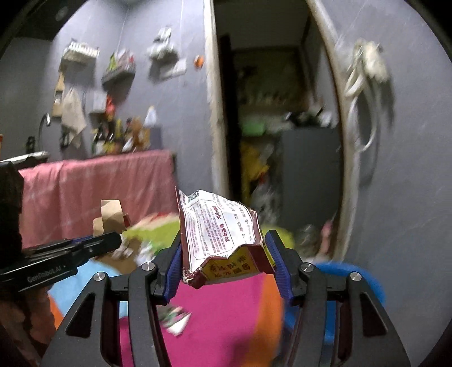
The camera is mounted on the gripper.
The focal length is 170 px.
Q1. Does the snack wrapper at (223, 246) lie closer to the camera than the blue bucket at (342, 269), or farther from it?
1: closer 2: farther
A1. 1

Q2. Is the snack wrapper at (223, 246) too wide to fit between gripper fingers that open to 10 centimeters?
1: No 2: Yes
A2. 1

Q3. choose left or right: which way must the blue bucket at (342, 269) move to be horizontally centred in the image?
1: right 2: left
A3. 2

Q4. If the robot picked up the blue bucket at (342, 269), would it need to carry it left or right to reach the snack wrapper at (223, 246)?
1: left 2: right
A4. 1

